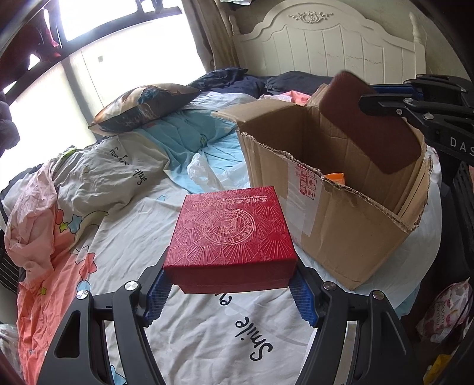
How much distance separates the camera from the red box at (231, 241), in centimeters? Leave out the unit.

9.4

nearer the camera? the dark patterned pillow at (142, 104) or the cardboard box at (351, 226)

cardboard box

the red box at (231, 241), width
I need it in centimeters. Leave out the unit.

6.6

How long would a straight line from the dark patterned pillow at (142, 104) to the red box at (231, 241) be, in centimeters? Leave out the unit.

58.7

